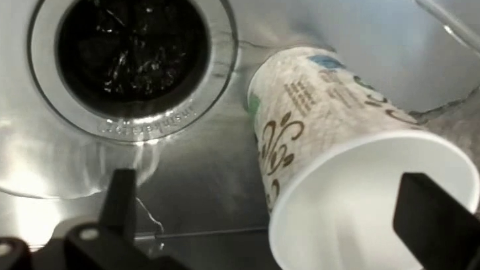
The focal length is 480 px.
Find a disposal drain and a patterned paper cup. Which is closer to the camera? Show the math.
Disposal drain: pixel (133, 49), depth ~ 29.0 cm
Patterned paper cup: pixel (328, 118), depth ~ 20.3 cm
Compare the depths: 20.3 < 29.0
Answer: patterned paper cup
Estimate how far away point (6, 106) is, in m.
0.28
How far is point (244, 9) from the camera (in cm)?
27.3
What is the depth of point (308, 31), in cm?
28.4
